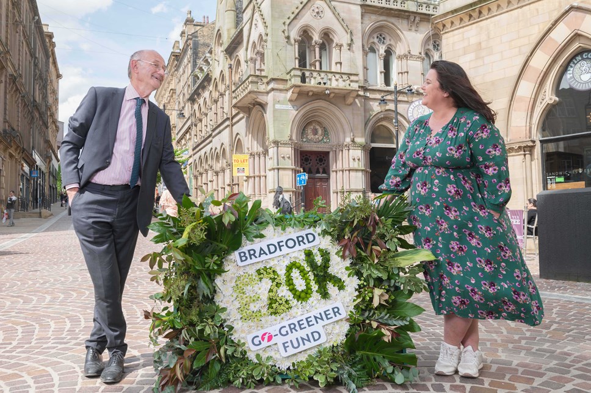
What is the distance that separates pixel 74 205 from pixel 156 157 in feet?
2.29

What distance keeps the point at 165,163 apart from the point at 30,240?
16.2m

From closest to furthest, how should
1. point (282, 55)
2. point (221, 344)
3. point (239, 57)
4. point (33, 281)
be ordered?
1. point (221, 344)
2. point (33, 281)
3. point (282, 55)
4. point (239, 57)

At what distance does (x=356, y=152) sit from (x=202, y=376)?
87.6 feet

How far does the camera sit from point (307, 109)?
2844 centimetres

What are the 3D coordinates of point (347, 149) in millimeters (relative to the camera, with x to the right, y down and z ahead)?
(3220, -2953, 29047)

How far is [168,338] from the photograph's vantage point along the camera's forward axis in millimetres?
3143

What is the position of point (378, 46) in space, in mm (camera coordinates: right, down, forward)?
(5632, -10204, 31688)

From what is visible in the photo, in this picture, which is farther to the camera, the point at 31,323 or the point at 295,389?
the point at 31,323

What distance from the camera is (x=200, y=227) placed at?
10.00 feet

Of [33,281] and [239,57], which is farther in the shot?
[239,57]

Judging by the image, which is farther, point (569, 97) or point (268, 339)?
point (569, 97)

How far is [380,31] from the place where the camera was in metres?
31.8

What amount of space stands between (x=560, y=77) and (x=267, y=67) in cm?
1891

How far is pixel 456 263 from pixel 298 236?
1.14m

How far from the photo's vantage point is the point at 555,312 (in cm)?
553

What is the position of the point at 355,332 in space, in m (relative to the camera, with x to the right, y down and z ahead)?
(0.43, 0.98, 3.36)

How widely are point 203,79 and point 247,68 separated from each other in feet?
47.3

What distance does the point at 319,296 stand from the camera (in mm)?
3400

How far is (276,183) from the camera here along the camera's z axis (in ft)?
90.0

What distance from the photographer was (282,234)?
3404 millimetres

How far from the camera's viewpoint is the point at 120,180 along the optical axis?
3514 millimetres

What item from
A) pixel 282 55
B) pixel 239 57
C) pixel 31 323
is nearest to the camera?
pixel 31 323
